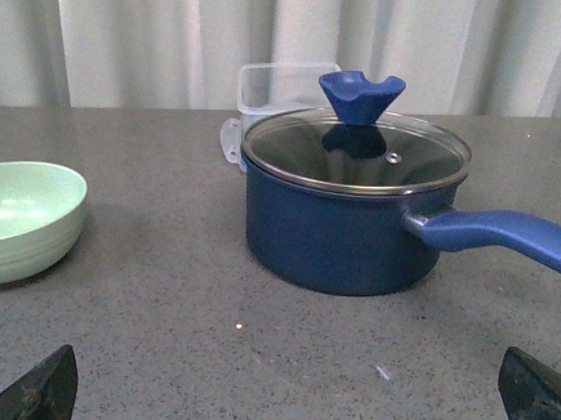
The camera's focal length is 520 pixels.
Of the spot at pixel x=12, y=236 and the spot at pixel x=9, y=223, the shallower in depth is the spot at pixel x=12, y=236.
Taking depth into account, the spot at pixel x=240, y=232 and the spot at pixel x=335, y=260 are 121 millimeters apart.
Of the spot at pixel x=240, y=232 and the spot at pixel x=335, y=260, the shallower in depth is the spot at pixel x=335, y=260.
The front-to-back separation from the spot at pixel x=217, y=406 back to the spot at pixel x=334, y=195 is 57 millimeters.
The range from the camera to the spot at pixel x=382, y=300 is 373 millimeters.
Measured in 3D, the distance from the spot at pixel x=334, y=195 to the spot at pixel x=9, y=223 is 281 millimeters.
